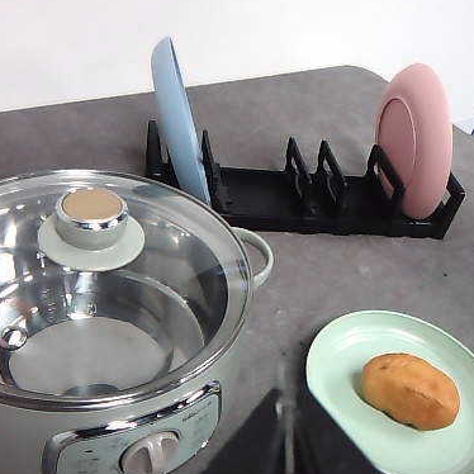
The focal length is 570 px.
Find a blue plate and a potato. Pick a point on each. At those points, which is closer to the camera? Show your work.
Blue plate: pixel (180, 114), depth ≈ 60.1 cm
Potato: pixel (409, 389), depth ≈ 52.8 cm
Depths: 52.8 < 60.1
Answer: potato
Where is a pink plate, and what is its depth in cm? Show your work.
Pixel: (416, 140)
Opposite edges: (410, 66), (418, 218)
Apparent span = √((418 − 410)² + (218 − 66)²) = 152 px
True span ≈ 19.3 cm
Distance = focal length × true span ÷ apparent span = 570 × 19.3 ÷ 152 = 72.4 cm
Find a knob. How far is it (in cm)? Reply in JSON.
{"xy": [93, 216], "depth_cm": 38.4}
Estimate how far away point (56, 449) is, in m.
0.353
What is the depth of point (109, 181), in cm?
51.1
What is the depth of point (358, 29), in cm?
121.9
